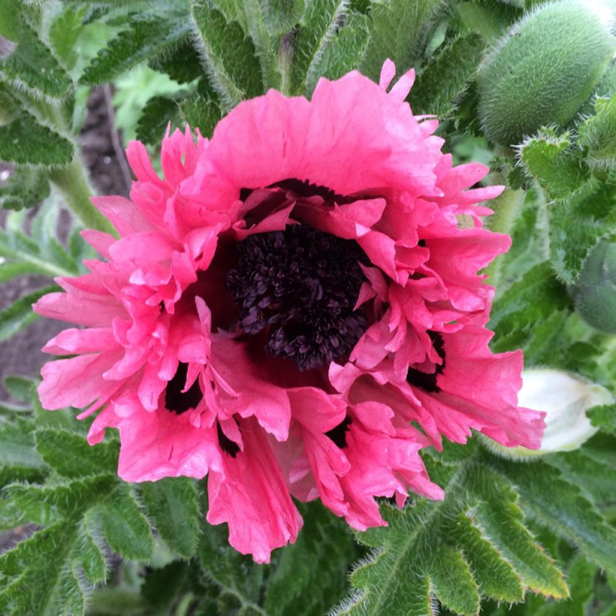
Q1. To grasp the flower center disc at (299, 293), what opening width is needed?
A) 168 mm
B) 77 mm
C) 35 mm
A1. C

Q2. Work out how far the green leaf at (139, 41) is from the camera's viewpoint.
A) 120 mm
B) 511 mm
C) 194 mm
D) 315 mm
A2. D

